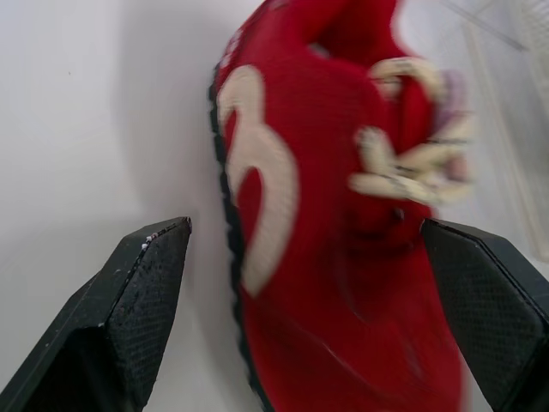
Between point (429,148) and point (127,153), how far is it?
1. 171 mm 2. 96 mm
2.
Is the separation between point (399,115) and the camera under 60 mm?
1. Yes 2. No
2.
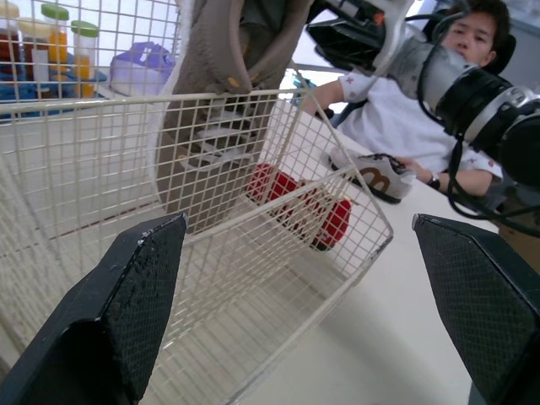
Between point (370,163) and point (301,232), how far is it?
1. 286 mm 2. 595 mm
1.
Is the separation between point (498,278) and the camera under 100 mm?
1. Yes 2. No
1.
